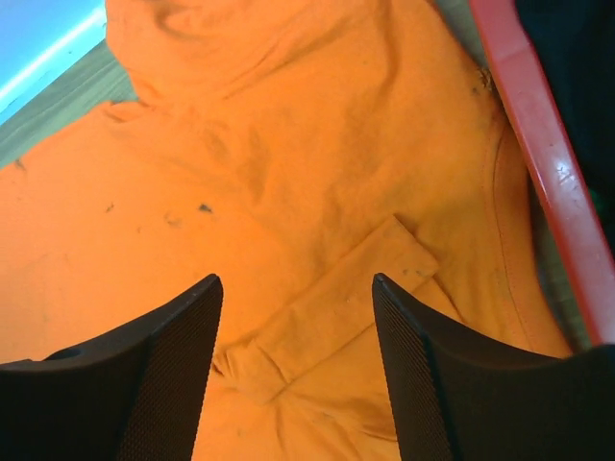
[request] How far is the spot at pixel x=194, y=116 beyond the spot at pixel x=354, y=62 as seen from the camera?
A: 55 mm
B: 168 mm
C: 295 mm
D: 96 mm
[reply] A: 55 mm
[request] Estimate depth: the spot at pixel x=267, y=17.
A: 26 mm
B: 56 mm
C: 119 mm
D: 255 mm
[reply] D: 255 mm
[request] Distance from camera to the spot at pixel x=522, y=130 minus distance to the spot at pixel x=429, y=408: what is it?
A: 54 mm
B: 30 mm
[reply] A: 54 mm
